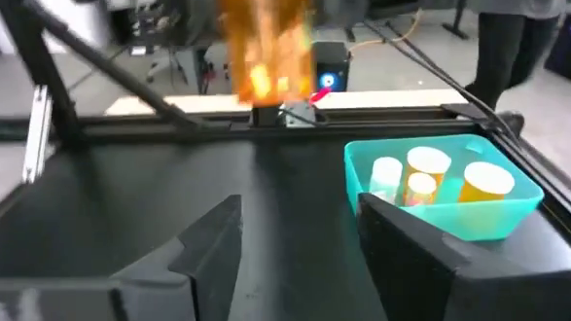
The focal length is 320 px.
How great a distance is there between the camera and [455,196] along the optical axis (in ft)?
1.373

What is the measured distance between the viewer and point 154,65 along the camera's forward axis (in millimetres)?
3146

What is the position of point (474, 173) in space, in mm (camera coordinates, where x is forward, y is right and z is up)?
(356, 208, -14)

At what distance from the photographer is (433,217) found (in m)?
0.327

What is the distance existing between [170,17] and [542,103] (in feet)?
9.639

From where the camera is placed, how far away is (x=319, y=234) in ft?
1.225

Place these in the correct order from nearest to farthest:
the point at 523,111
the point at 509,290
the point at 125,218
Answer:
1. the point at 509,290
2. the point at 125,218
3. the point at 523,111

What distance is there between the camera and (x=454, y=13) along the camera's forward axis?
4.055m

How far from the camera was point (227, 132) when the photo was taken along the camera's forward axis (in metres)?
0.546

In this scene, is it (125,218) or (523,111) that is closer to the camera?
(125,218)

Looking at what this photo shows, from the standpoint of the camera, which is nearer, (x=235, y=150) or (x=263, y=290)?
(x=263, y=290)

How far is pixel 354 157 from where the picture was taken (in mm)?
412

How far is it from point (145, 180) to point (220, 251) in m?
0.436

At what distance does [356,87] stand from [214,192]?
2403 millimetres

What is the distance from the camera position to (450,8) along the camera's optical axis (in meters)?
4.055

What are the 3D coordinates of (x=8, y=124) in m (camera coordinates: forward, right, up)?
(0.577, -0.523, 0.067)

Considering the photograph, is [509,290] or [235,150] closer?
[509,290]

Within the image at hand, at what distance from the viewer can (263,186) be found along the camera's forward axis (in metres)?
0.447

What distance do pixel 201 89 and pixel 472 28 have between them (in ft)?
12.296

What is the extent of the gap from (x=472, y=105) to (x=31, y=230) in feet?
2.313

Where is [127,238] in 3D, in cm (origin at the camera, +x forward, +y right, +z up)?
(37.3, -18.8, -9.3)

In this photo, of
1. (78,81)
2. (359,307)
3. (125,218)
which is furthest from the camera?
(78,81)

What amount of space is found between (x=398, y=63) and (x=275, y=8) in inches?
128.09
